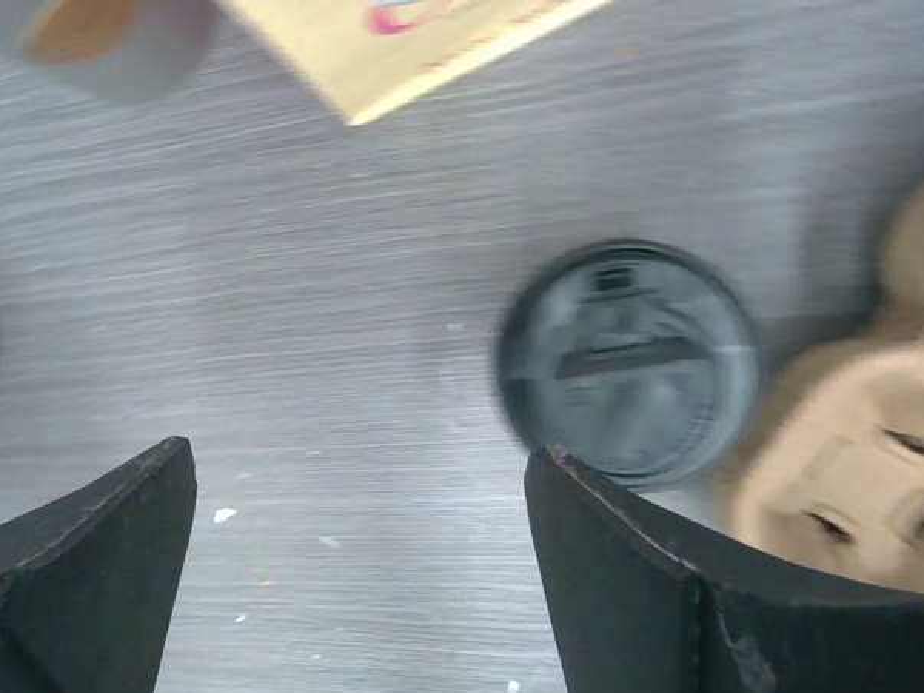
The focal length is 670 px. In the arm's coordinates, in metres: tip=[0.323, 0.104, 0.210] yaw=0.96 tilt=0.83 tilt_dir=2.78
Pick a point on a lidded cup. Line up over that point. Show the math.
Lidded cup: pixel (633, 393)
Spot straight below the gripper: (466, 383)
Error right in the image ~ 0.069 m
Error up in the image ~ 0.007 m
Image right, in the arm's axes = (cos(yaw), sin(yaw)) = (cos(0.96), sin(0.96)) = (0.574, 0.819)
Image up, in the arm's axes = (-sin(yaw), cos(yaw)) = (-0.819, 0.574)
Move = error right * image right + error up * image up = 0.069 * (0.574, 0.819) + 0.007 * (-0.819, 0.574) = (0.034, 0.061) m
New position = tip + move = (0.323, 0.104) + (0.034, 0.061) = (0.357, 0.165) m
Distance to move = sqrt(0.034**2 + 0.061**2) = 0.070 m
Already lined up (within 0.02 m)? 0.070 >= 0.02, so no
